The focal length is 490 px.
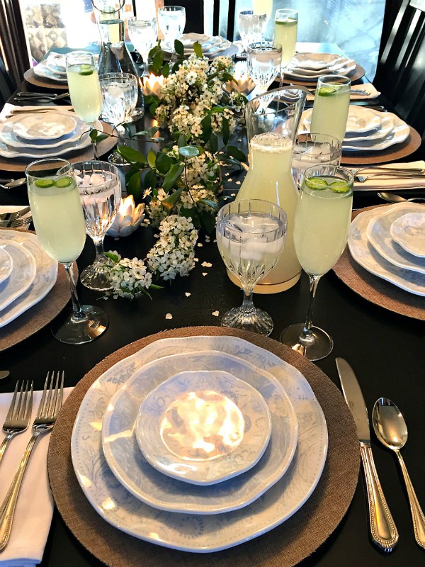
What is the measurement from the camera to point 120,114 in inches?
45.7

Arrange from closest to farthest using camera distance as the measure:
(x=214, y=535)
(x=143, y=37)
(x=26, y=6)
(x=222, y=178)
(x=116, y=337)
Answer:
1. (x=214, y=535)
2. (x=116, y=337)
3. (x=222, y=178)
4. (x=143, y=37)
5. (x=26, y=6)

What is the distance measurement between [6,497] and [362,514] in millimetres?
355

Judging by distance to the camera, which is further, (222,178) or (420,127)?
(420,127)

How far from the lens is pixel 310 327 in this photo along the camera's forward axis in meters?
0.70

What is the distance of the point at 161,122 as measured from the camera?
1.27 metres

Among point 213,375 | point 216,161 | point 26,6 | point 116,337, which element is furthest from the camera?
point 26,6

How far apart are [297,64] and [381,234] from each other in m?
1.01

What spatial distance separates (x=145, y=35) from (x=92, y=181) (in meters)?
0.86

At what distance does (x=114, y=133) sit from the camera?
125cm

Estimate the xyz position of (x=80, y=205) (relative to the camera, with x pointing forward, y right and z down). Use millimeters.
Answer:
(674, -183, -108)

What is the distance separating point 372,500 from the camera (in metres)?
0.49

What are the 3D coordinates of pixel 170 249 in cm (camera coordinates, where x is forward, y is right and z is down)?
(77, -7, -5)

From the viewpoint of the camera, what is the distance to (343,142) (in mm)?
1140

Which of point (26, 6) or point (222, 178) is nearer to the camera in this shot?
point (222, 178)

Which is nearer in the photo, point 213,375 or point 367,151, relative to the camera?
point 213,375

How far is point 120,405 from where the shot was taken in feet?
1.77

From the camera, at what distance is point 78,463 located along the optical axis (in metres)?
0.49

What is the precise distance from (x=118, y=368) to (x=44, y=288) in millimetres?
231

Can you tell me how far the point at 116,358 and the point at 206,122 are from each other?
19.0 inches

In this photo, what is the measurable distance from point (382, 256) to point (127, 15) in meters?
3.42

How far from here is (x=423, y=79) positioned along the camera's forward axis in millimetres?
1604

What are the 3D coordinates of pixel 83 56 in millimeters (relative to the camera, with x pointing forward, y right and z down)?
(1105, -294, -516)
